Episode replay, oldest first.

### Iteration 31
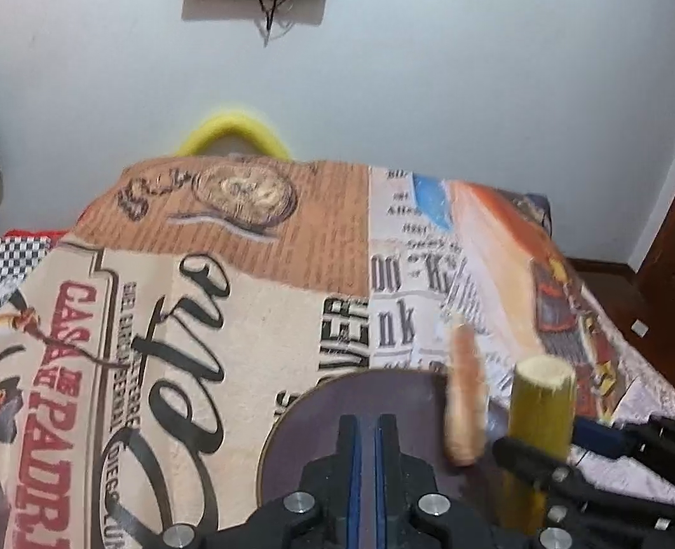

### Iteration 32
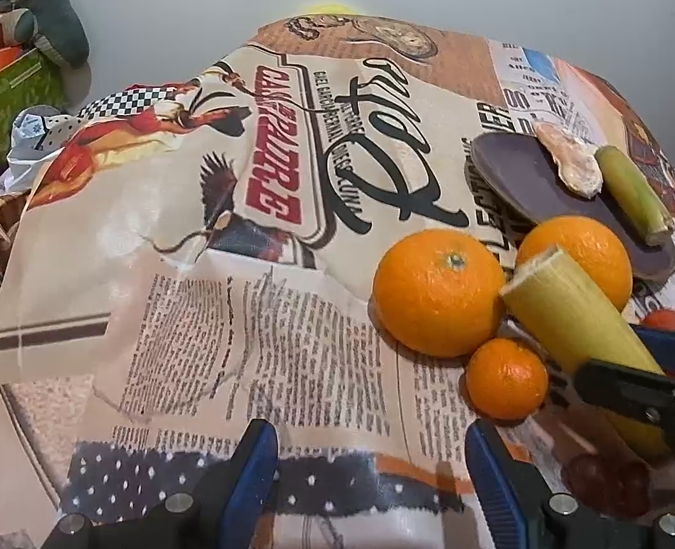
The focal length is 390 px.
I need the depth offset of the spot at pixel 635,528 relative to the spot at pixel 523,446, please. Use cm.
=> -9.1 centimetres
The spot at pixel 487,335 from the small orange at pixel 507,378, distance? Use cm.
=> 2.3 centimetres
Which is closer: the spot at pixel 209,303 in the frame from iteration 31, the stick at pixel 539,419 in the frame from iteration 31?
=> the stick at pixel 539,419 in the frame from iteration 31
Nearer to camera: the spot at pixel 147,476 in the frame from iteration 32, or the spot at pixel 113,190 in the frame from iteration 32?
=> the spot at pixel 147,476 in the frame from iteration 32
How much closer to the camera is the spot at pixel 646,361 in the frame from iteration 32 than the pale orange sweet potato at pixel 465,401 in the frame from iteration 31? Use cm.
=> 11.3 centimetres
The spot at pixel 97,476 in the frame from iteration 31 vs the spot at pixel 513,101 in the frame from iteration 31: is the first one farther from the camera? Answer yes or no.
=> no
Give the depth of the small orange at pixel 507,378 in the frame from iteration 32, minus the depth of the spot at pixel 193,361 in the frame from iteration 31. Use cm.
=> -11.8 centimetres
